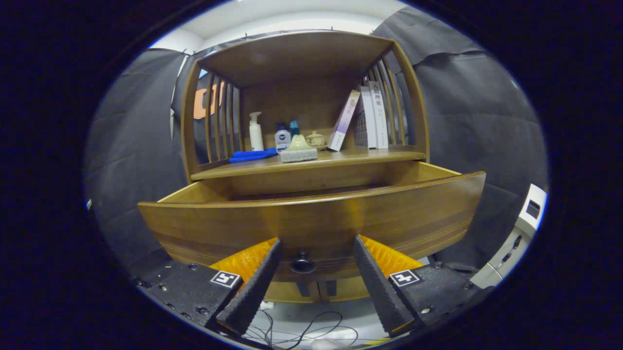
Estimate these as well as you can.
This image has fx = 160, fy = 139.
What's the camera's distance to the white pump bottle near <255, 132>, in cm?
~51.9 centimeters
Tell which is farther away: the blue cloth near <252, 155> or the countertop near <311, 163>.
the blue cloth
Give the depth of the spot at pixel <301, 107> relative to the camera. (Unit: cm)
~57.1 centimeters
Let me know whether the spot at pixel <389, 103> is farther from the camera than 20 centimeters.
yes
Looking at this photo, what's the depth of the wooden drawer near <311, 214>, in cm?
~13.1 centimeters
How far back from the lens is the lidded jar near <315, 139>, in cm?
~53.3 centimeters
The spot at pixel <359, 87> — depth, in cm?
~41.8 centimeters
